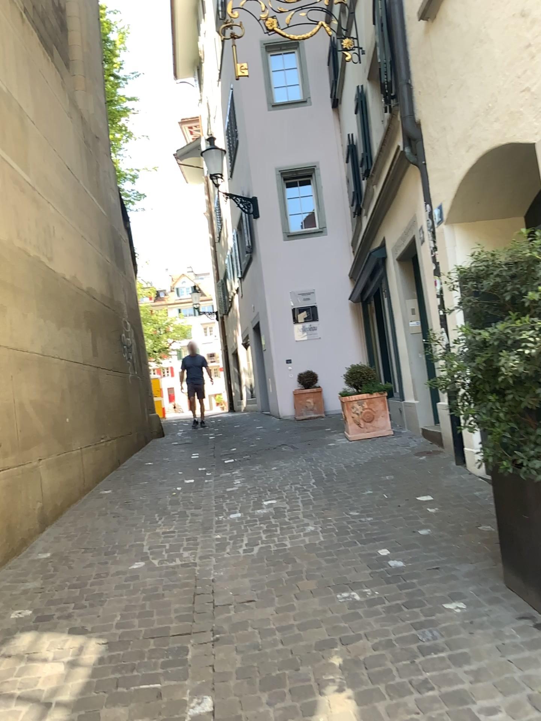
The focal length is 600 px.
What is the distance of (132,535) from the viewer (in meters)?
4.47

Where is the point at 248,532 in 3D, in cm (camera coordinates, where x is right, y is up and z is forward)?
(-17, -124, 431)

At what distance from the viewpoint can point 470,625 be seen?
8.41 feet

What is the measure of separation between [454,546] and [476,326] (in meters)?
1.45

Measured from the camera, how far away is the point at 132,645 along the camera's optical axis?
9.10 feet

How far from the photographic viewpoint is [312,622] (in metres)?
2.80

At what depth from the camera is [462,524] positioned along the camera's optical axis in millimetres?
3895

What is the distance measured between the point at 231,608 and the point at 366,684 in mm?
990

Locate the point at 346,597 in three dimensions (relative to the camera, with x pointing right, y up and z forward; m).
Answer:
(0.37, -1.19, 3.02)

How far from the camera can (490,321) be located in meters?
2.65

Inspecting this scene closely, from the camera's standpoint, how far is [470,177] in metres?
4.41

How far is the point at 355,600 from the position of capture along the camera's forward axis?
2.97 m

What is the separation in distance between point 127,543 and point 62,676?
1.72 meters

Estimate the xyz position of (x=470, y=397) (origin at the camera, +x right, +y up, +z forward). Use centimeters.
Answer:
(90, -17, 272)

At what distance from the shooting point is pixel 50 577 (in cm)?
373

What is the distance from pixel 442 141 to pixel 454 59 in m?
0.56
